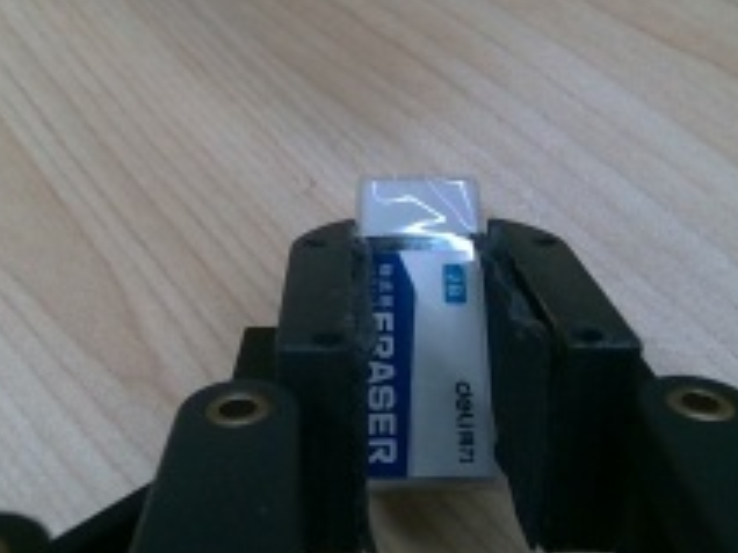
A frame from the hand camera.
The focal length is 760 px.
Prompt: How far back from the lens is the eraser (metres)? Leave out the unit. If something is missing from the image, reply skip.
Response: 0.084

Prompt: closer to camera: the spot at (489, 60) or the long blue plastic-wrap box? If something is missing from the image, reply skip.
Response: skip

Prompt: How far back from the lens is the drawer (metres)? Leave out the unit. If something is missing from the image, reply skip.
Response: skip

Prompt: Which is more close to camera, the spot at (168, 88) or the spot at (60, 502)?
Response: spot at (60, 502)

